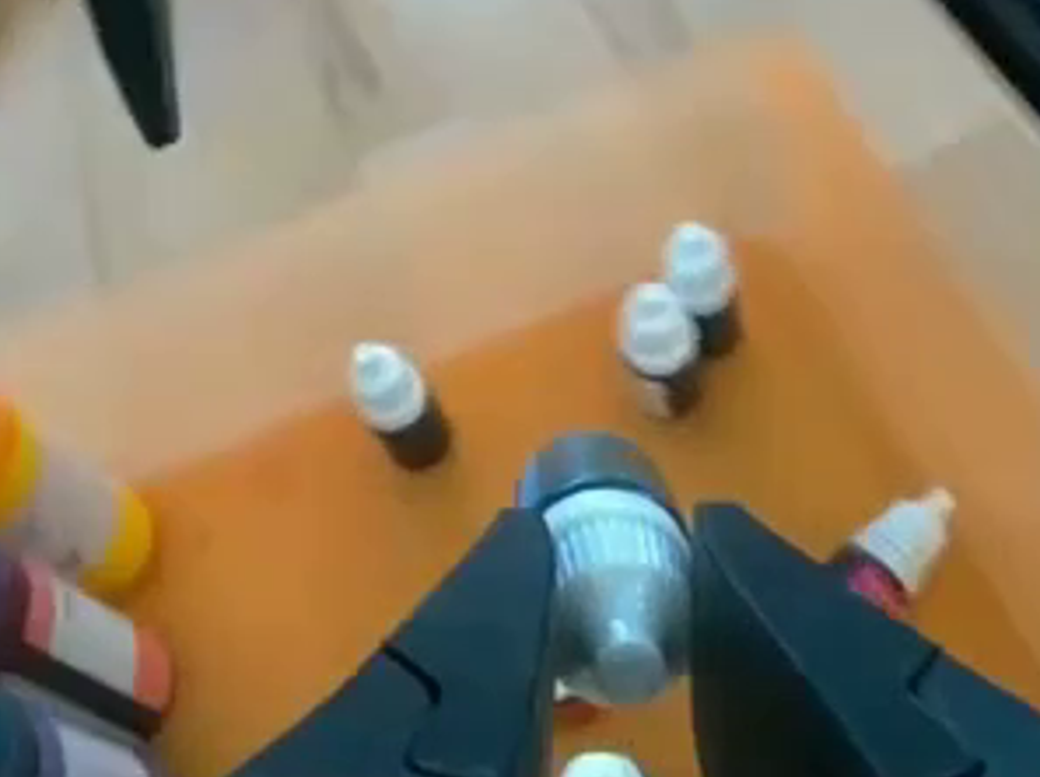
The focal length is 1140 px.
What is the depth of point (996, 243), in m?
0.305
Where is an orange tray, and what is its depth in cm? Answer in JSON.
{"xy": [474, 253], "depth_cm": 34.7}
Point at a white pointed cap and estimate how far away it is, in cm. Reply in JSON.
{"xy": [660, 348], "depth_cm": 27.1}
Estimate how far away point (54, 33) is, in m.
0.456
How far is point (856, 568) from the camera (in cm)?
25.1
